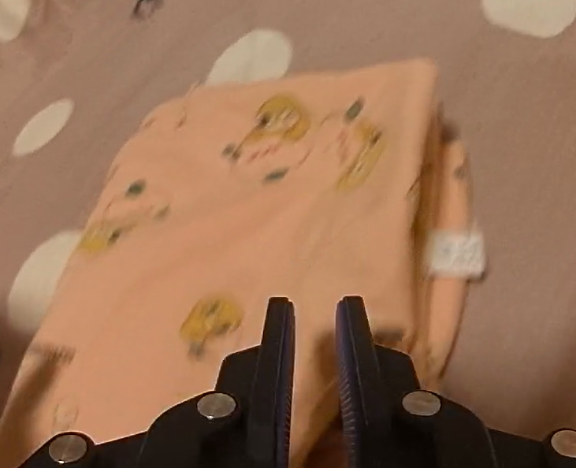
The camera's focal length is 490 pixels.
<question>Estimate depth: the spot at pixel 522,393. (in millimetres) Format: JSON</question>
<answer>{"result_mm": 148}</answer>
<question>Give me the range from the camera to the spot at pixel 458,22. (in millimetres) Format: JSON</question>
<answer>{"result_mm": 269}</answer>
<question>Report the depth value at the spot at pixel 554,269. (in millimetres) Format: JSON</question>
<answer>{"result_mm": 170}</answer>
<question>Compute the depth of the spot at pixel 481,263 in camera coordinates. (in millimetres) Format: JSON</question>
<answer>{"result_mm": 179}</answer>
